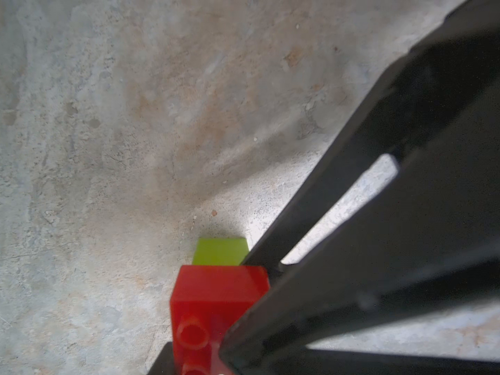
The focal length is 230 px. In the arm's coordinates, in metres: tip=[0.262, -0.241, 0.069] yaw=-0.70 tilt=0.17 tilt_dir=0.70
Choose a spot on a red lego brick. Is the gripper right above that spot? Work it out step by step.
Red lego brick: pixel (214, 294)
Spot straight below the gripper: (224, 352)
Gap right in the picture ≈ -0.004 m
Gap up in the picture ≈ 0.034 m
Picture right, in the arm's axes = (cos(yaw), sin(yaw)) = (cos(-0.70), sin(-0.70)) = (0.765, -0.644)
Picture up, in the arm's axes = (-sin(yaw), cos(yaw)) = (0.644, 0.765)
Move = gap right · picture right + gap up · picture up = -0.004 · (0.765, -0.644) + 0.034 · (0.644, 0.765) = (0.019, 0.029) m
Target = tip + move = (0.262, -0.241) + (0.019, 0.029) = (0.281, -0.212) m
Distance to move = √(0.019² + 0.029²) = 0.035 m
Lined up (within 0.02 m)? 0.035 ≥ 0.02, so no
